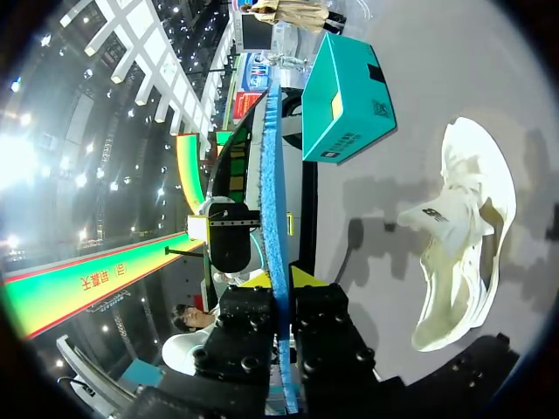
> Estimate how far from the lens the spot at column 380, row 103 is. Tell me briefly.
I'd say 0.33 m.
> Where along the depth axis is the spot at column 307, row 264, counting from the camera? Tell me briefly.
2.54 m.
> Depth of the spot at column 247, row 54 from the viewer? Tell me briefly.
5.59 m, roughly.
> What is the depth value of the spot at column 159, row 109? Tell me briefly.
That's 4.58 m.
